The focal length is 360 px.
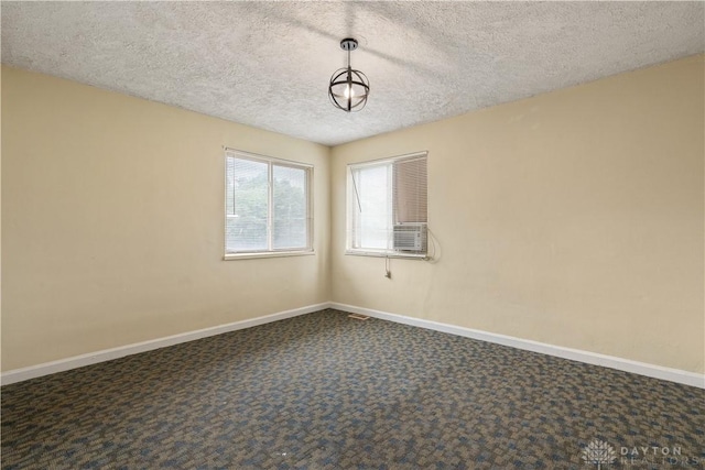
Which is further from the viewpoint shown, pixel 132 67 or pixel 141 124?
pixel 141 124

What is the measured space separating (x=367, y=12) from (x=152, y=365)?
3337 mm

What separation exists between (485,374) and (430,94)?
2636mm

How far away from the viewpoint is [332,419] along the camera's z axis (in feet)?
7.59

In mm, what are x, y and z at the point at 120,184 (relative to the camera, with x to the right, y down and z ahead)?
(-2245, -491, 3496)

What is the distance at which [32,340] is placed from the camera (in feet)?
9.87

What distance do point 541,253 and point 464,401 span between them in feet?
5.92

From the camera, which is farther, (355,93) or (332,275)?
(332,275)

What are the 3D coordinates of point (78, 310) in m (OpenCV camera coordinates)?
(-2.47, 0.69, 3.26)

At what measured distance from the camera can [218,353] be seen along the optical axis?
11.7 feet

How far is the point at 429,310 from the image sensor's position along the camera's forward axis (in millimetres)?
4469

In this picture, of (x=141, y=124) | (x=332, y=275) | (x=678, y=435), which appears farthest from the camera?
(x=332, y=275)

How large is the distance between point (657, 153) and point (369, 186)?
10.5 ft

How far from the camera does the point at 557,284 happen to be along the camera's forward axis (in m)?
3.49

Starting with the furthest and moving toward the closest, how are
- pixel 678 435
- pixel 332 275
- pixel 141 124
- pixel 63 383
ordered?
1. pixel 332 275
2. pixel 141 124
3. pixel 63 383
4. pixel 678 435

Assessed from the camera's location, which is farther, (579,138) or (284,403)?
(579,138)

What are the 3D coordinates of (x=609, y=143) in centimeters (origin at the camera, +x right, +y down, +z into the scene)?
(227, -81, 319)

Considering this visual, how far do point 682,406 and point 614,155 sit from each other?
200 centimetres

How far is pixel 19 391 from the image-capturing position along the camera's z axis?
272 cm

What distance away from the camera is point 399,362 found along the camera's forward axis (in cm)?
331

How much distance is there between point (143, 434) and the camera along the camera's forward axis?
7.05 ft

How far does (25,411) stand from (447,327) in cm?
380

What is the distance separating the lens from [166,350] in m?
3.66
